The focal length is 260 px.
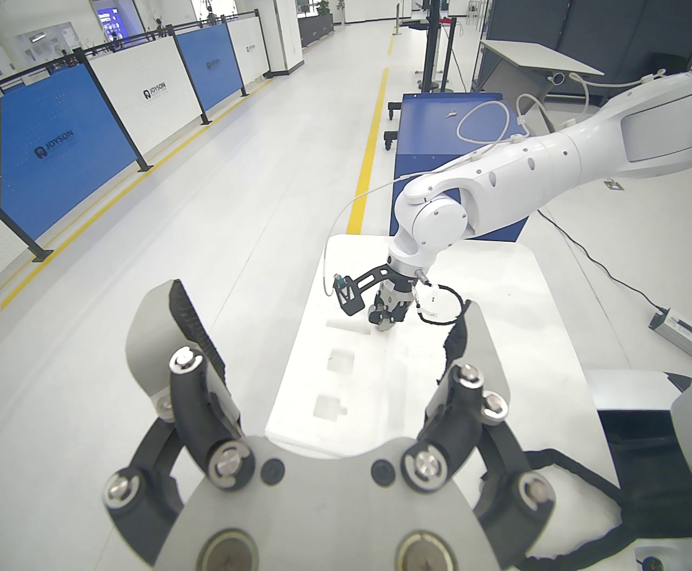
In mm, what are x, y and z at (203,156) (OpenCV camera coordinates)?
(-1491, -1557, 2945)

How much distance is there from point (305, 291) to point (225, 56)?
4.728 meters

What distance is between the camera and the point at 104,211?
2365 millimetres

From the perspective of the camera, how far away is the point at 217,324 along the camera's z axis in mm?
1399

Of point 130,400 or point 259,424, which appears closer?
point 259,424

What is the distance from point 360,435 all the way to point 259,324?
41.15 inches

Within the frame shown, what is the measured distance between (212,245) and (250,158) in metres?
1.430

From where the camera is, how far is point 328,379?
19.57 inches

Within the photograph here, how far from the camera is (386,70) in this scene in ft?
15.073

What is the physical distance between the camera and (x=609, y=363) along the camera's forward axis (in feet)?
3.447

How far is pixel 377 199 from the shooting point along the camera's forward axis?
6.597 ft

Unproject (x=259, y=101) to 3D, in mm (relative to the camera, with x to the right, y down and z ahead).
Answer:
(-1195, -3142, 4180)

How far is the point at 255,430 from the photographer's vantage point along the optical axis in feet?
3.416

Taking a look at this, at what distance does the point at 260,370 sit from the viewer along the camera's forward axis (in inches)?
47.61

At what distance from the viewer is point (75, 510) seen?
88.3 cm

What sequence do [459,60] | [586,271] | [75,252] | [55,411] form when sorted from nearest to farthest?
1. [55,411]
2. [586,271]
3. [75,252]
4. [459,60]

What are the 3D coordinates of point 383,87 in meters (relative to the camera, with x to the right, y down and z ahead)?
(0.813, -3.177, 3.923)

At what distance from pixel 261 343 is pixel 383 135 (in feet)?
8.593

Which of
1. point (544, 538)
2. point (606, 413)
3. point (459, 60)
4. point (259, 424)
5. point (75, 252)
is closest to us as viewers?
point (544, 538)

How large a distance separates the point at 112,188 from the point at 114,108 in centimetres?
79.6

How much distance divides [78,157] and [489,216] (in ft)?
10.975

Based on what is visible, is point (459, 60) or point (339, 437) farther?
point (459, 60)

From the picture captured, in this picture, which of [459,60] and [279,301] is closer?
[279,301]
